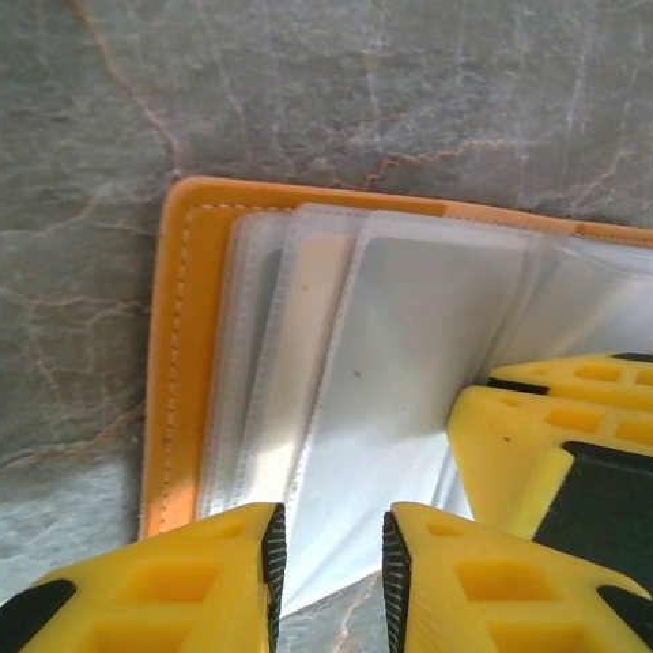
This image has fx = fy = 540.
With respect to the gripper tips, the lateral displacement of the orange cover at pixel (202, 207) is 0.8 in to the left.
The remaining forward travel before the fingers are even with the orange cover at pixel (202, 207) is 0.5 in.
